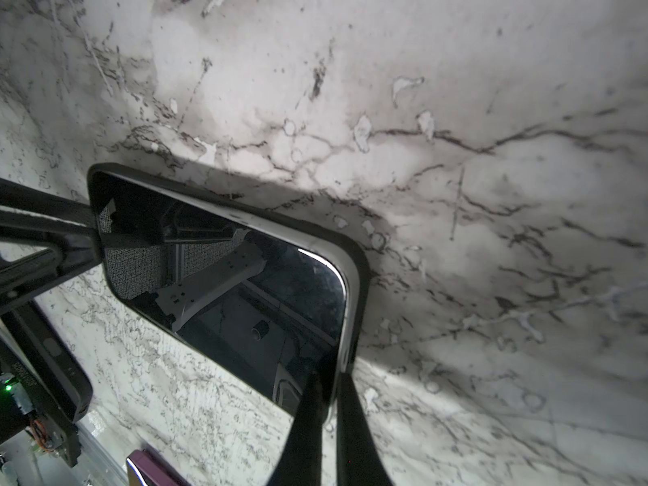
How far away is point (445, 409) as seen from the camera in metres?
0.096

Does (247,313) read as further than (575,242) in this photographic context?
Yes

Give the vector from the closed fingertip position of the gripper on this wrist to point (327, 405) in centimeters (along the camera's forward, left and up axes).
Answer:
(0.0, 0.0, -0.5)

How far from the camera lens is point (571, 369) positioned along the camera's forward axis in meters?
0.075

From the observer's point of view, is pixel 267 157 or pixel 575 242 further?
pixel 267 157

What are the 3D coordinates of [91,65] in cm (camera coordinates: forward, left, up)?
(13.4, 11.4, 8.2)

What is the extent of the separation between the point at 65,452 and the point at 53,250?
34.2 centimetres

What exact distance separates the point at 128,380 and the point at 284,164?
0.217 metres

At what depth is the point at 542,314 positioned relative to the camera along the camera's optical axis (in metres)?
0.074

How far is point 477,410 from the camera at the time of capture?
0.297ft

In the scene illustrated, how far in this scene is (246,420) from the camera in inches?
6.11

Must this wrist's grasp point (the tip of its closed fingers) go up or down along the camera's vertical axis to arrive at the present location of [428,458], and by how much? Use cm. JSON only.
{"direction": "down", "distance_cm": 2.9}

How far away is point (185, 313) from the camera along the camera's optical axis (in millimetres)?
132

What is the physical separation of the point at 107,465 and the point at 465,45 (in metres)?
0.435

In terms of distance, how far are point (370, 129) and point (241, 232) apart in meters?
0.056

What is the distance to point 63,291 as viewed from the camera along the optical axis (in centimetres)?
22.8

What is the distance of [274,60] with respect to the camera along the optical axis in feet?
0.294

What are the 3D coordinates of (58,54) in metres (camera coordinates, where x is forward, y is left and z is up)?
(0.144, 0.140, 0.094)

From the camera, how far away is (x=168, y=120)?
0.120 m

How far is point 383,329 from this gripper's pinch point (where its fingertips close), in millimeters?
28

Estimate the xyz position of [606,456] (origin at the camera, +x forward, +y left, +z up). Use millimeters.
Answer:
(76, -80, -56)

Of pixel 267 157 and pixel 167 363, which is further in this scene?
pixel 167 363

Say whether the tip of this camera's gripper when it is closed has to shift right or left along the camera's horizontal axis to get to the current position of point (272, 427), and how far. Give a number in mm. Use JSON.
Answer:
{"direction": "left", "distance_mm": 28}

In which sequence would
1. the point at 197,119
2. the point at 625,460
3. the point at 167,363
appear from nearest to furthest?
the point at 625,460
the point at 197,119
the point at 167,363

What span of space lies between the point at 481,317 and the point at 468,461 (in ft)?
0.177

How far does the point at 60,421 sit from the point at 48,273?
297 mm

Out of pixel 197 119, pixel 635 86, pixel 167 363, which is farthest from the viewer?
pixel 167 363
